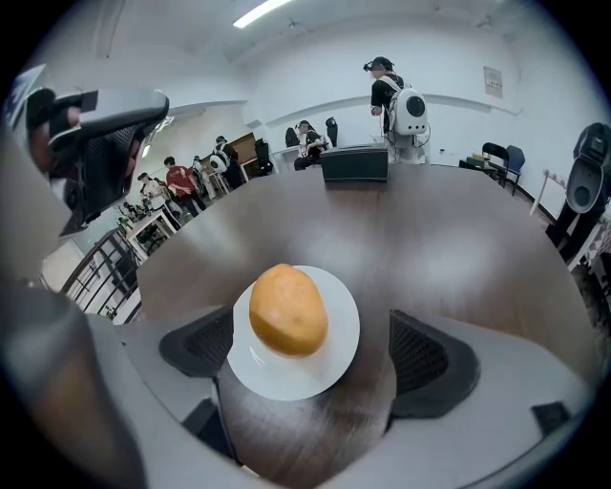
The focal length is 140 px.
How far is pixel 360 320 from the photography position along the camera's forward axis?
0.141 meters

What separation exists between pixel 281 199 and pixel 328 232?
0.886ft

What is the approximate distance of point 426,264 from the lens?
0.544 feet

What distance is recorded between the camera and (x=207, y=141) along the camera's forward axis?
425.1cm

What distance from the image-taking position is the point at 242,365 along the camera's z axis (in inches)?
4.74

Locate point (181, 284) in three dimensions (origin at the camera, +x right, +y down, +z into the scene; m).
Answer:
(-0.280, 0.100, 0.261)

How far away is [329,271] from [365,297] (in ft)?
0.202

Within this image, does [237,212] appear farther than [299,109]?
No

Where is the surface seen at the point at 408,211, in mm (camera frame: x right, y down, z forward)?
(207, -57, 260)

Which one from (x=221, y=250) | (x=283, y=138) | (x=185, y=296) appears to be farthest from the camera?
(x=283, y=138)

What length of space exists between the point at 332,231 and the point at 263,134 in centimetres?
447.7

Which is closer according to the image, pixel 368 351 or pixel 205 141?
pixel 368 351

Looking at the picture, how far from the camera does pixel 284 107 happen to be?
2.848 metres

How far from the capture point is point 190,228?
522 millimetres

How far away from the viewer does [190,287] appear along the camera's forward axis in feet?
0.807

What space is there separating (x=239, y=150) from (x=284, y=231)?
5189mm

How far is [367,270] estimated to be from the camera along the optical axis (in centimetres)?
18.7

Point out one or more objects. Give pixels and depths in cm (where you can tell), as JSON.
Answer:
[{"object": "black box", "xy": [355, 162], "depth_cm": 40.0}, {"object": "small white plate", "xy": [336, 360]}]
